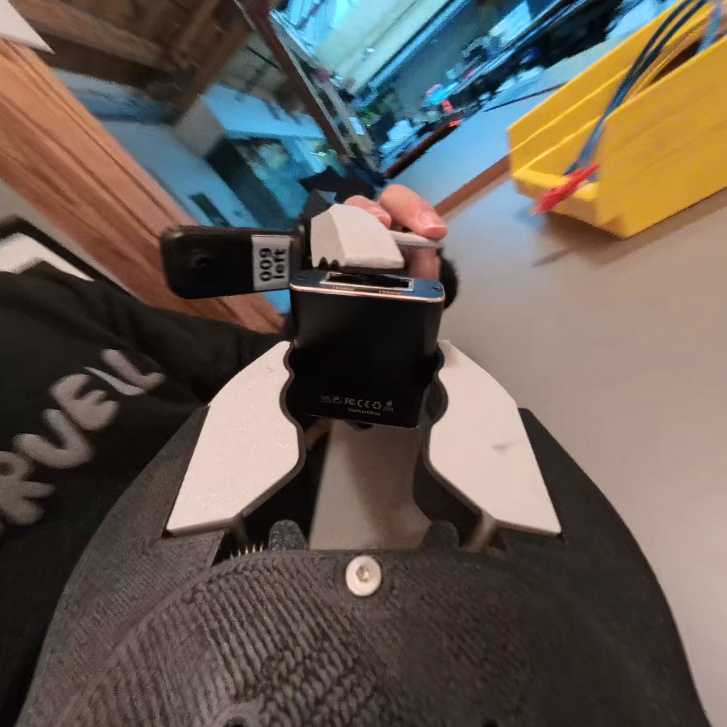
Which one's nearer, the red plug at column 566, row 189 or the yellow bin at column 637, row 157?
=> yellow bin
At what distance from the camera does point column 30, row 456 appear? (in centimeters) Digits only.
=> 21
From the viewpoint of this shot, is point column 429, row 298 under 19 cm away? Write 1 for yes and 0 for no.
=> 1
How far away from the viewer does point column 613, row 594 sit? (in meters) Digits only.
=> 0.05
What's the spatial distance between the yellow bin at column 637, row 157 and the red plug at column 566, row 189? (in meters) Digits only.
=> 0.05
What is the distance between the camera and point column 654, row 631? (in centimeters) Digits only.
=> 5
